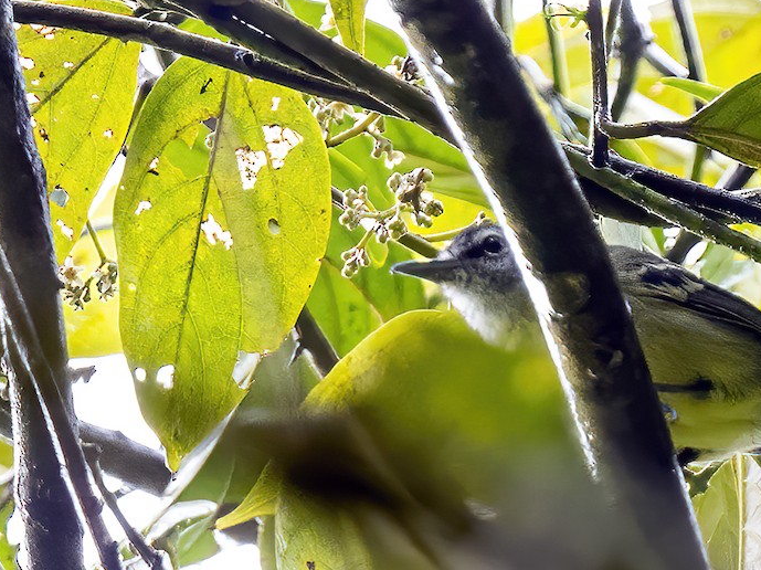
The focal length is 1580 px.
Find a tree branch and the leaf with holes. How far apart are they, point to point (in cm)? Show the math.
Tree branch: at (19, 223), depth ~ 32.0 cm
Leaf with holes: at (213, 239), depth ~ 38.5 cm
Difference in the image plane ~ 2.8 cm
Depth difference = 38.5 - 32.0 = 6.5 cm
Distance = sqrt(difference in the image plane**2 + depth difference**2) = sqrt(2.8**2 + 6.5**2) = 7.1 cm
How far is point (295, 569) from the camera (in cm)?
33.8
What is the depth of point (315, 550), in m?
0.33
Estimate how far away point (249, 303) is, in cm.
37.8
